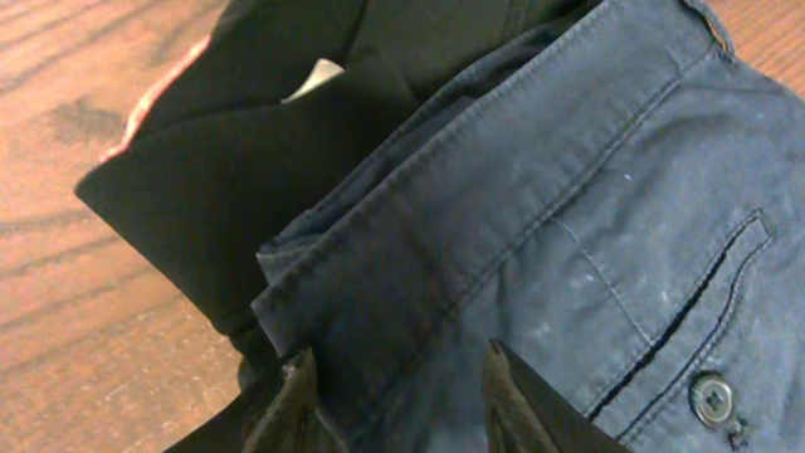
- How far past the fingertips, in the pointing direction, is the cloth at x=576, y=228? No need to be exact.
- Roughly 5 centimeters ahead of the tips.
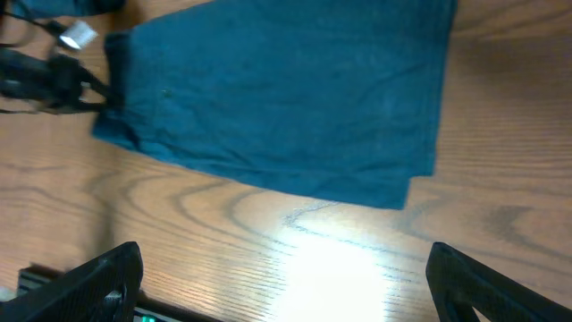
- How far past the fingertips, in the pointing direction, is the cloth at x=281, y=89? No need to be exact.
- Roughly 33 centimeters ahead of the tips.
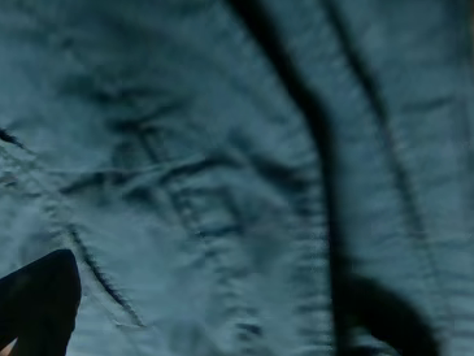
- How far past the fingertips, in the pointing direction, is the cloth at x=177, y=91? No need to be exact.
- Roughly 4 centimeters ahead of the tips.
